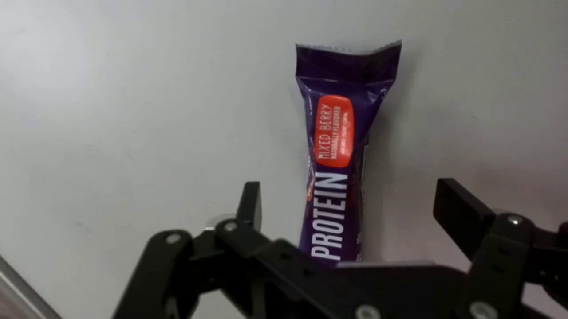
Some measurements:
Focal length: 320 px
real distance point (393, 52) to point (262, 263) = 114 mm
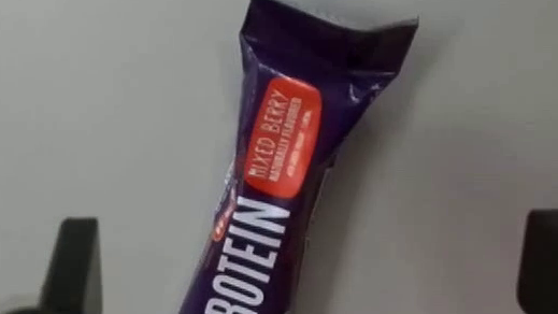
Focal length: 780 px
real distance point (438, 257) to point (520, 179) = 38 mm
